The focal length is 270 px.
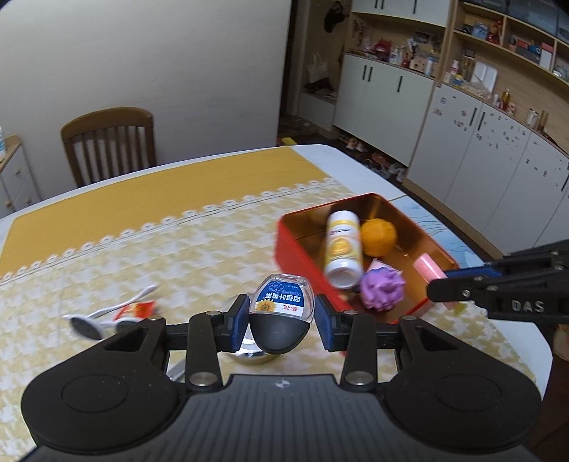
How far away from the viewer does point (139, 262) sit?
0.322 m

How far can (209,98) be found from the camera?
1073 mm

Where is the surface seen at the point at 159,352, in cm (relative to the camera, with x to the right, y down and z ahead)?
(-4.2, 3.9, 7.8)

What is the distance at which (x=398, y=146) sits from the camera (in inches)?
79.49

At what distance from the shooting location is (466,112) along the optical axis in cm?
139.0

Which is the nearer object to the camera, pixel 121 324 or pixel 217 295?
pixel 121 324

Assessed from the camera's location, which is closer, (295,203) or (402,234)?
(402,234)

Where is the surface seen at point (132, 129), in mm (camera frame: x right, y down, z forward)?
(-594, -427, 881)

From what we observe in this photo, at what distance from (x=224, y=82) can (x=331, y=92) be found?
6.343ft

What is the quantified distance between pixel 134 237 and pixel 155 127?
0.887 metres

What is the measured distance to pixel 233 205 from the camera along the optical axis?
0.429m

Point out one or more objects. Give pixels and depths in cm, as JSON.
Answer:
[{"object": "black cap", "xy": [279, 333], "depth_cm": 13.6}]

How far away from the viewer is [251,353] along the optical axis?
234mm

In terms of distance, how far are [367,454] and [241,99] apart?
1347 millimetres

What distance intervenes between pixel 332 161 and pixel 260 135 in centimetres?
86.9

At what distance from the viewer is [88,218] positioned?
0.372m

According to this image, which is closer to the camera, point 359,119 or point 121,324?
point 121,324

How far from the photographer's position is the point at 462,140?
1.501 metres
